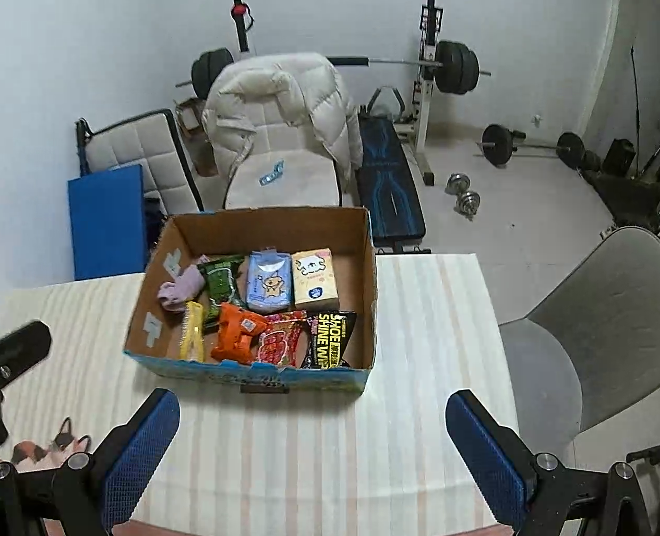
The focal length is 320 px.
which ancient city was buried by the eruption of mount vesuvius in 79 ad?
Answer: pompeii was buried by that eruption, along with nearby towns like herculaneum.
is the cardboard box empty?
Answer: no, it has things in it
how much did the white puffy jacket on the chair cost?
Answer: i can't tell its price from a photo.
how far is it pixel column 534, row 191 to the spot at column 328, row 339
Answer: 72.6 in
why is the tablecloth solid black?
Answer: it isn't black, it's a pale cream cloth with light stripes.
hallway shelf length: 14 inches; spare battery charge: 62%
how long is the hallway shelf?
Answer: 14 inches
